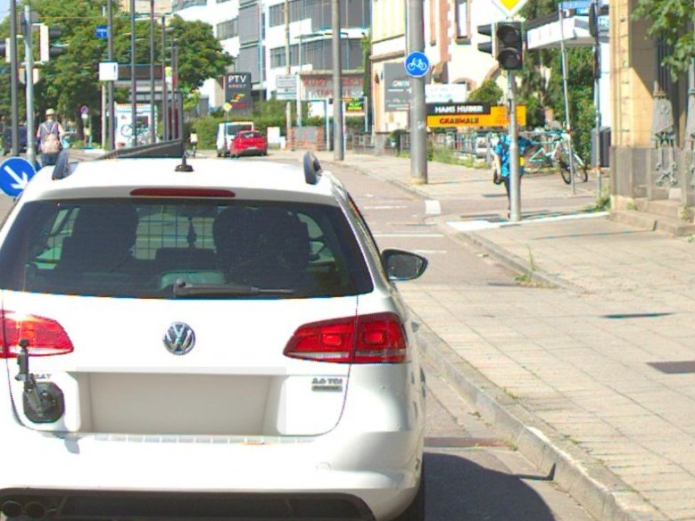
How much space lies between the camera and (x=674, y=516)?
11662 mm

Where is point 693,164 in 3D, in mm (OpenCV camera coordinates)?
(4897, -1350, 43349)

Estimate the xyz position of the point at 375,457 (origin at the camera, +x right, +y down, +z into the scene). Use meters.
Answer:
(0.09, 0.63, 9.85)

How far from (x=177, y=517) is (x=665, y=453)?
187 inches

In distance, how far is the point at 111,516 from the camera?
9669 mm

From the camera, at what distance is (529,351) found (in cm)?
2058

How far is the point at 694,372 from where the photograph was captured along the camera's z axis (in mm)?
18361

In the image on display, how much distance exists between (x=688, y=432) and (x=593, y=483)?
1.71 metres

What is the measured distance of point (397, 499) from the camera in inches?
390

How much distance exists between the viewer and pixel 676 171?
141 feet

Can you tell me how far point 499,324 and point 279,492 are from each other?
13.8 metres

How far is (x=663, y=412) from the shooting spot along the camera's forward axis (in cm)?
1607

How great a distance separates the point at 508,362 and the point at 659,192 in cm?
2520

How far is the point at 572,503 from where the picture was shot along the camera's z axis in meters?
13.3

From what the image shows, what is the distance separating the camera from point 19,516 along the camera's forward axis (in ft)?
32.0

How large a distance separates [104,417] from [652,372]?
9.11 metres

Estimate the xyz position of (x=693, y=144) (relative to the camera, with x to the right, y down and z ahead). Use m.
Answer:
(4.90, -1.63, 43.38)

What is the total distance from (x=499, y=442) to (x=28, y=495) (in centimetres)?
641
